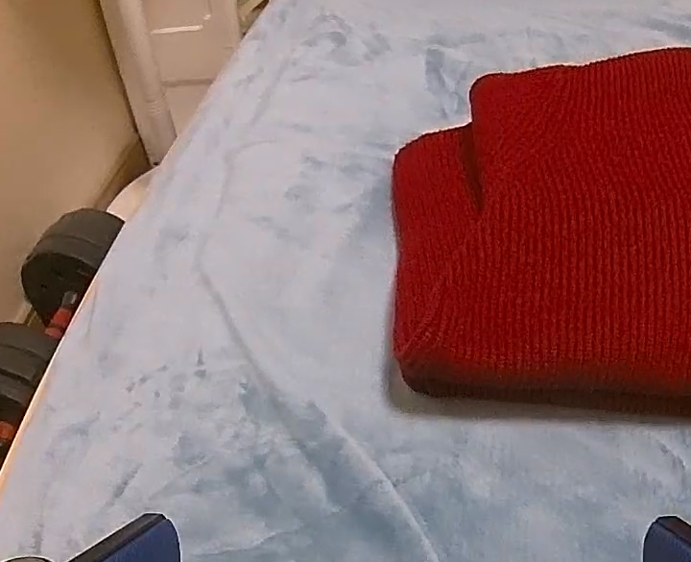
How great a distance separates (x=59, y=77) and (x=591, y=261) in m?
0.973

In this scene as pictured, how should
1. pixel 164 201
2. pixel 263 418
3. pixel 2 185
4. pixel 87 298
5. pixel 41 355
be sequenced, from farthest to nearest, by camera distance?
1. pixel 2 185
2. pixel 41 355
3. pixel 164 201
4. pixel 87 298
5. pixel 263 418

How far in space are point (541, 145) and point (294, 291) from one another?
0.638ft

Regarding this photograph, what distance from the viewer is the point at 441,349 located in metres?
0.380

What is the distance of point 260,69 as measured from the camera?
728mm

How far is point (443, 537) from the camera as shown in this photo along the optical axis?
13.60 inches

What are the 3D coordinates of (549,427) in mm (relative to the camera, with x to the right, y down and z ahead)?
(116, 83, 389)

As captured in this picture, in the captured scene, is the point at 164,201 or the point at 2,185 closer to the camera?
the point at 164,201

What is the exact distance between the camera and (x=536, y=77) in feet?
1.674

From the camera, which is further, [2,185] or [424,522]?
[2,185]

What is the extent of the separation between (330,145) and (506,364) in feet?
0.990

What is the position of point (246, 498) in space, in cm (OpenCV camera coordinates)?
(-5.5, 11.5, 37.0)

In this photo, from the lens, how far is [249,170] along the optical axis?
1.954ft

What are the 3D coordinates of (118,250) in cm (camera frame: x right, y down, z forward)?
(-17.9, -2.6, 54.5)

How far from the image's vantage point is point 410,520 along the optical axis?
13.76 inches

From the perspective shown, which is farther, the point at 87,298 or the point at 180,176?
the point at 180,176

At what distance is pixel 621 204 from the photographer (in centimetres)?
42.0

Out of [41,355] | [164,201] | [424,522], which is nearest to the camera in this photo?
[424,522]

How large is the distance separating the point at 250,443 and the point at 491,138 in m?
0.259

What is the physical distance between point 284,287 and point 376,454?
151 millimetres

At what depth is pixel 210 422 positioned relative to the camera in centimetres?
41.1

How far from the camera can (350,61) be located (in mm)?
716

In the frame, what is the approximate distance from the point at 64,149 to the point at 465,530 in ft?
3.279
